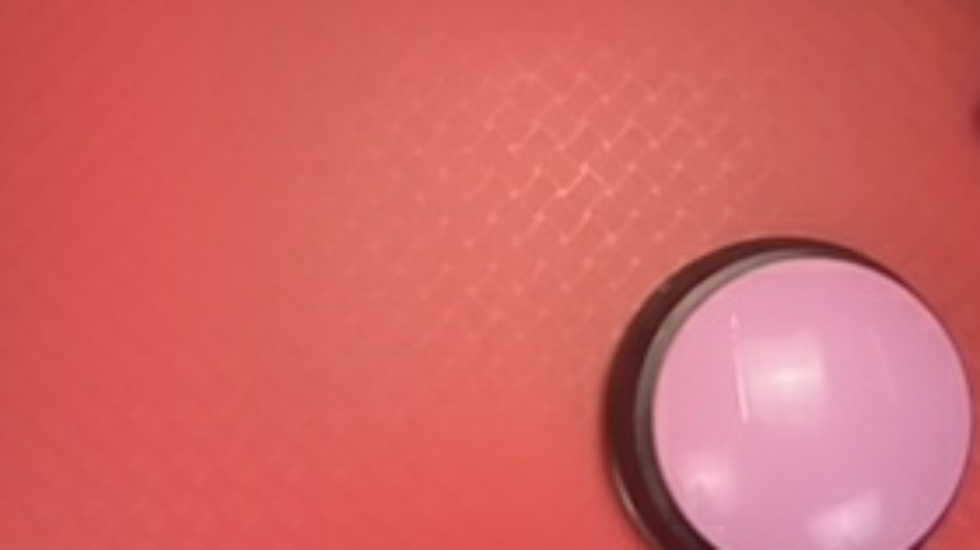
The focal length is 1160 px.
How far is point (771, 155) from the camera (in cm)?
29.0
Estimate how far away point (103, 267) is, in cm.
28.6
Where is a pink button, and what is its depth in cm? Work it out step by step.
Pixel: (803, 418)
Edge pixels: (654, 444), (968, 392)
Size in pixels = sqrt((968 - 654)^2 + (444 - 392)^2) = 318 px
Real size: about 7.1 cm
Depth = focal length * real size / size in pixels = 1160 * 7.1 / 318 = 25.9 cm
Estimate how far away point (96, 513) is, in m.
0.282
